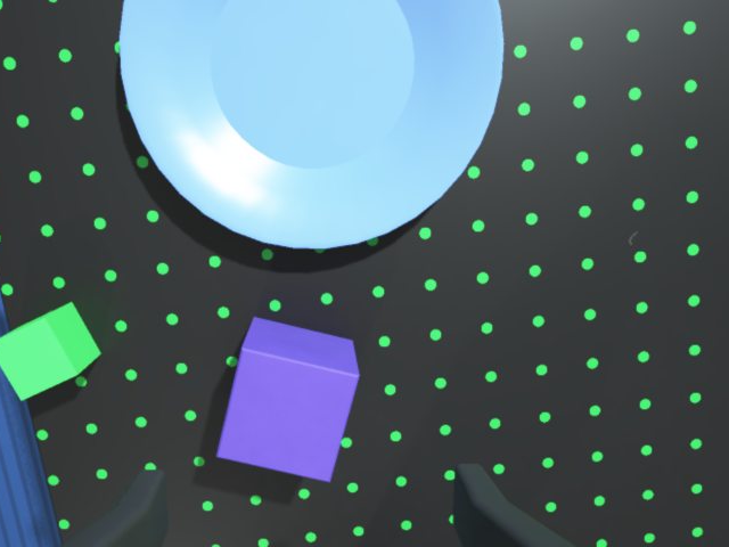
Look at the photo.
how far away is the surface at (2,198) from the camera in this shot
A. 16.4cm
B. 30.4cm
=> B
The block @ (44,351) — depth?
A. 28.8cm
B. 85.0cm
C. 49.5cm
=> A
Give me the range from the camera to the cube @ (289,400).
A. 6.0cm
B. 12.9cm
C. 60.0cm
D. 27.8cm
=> D
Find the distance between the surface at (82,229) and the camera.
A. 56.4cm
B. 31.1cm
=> B
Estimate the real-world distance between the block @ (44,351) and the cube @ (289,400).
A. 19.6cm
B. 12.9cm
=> B
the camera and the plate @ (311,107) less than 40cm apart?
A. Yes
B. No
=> A
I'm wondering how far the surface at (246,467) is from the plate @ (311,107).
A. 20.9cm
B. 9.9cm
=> A
